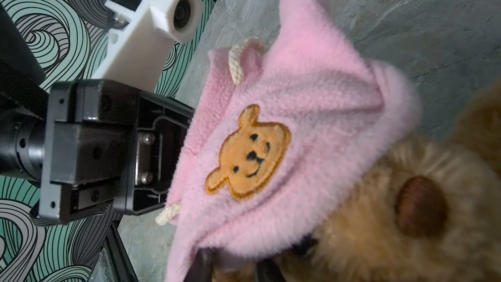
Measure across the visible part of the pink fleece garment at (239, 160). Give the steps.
True span ≈ 7.0 cm
Edge pixels: (195, 113), (308, 233)
Span in pixels = √((308 − 195)² + (233 − 113)²) = 165 px
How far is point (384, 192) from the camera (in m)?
0.069
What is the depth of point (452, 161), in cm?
6.9
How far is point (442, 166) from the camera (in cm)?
7.0
